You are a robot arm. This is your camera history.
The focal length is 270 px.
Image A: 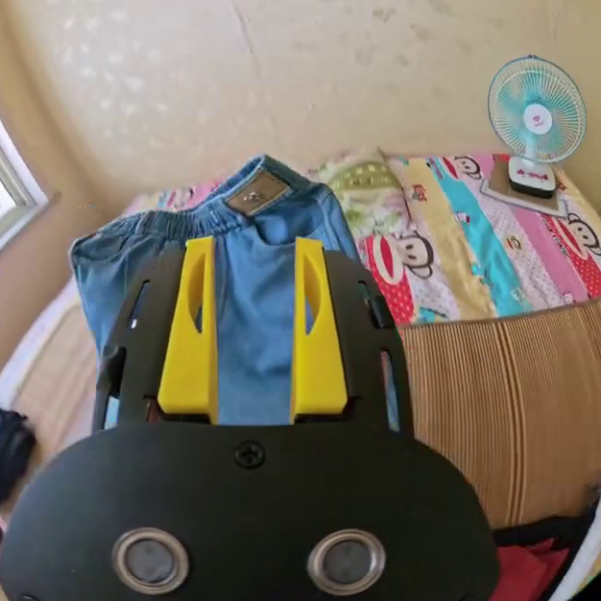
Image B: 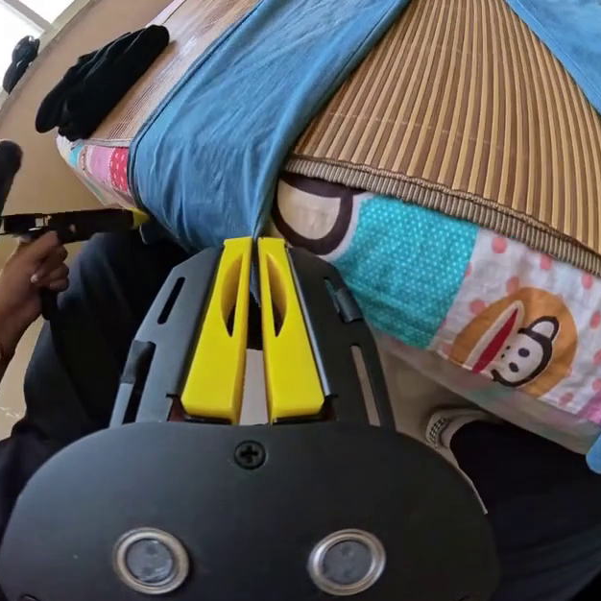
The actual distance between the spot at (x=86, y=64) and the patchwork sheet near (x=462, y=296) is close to 28.9 inches.
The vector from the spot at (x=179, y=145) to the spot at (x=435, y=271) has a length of 9.4 inches.
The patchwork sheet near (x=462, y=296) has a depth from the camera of 5.1 inches.
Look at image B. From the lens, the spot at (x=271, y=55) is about 7.5 inches away.
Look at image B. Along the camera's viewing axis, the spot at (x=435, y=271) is 5.3 inches out.
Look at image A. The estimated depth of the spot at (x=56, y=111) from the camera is 32.0 inches.
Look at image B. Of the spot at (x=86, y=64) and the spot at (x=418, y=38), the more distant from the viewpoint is the spot at (x=86, y=64).
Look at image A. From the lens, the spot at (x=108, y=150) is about 41.1 inches away.
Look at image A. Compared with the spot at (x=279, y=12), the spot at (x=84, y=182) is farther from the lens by 25.7 inches.
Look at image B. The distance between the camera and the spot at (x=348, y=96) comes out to 6.1 inches.
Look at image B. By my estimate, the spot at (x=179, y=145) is 8.2 inches from the camera.
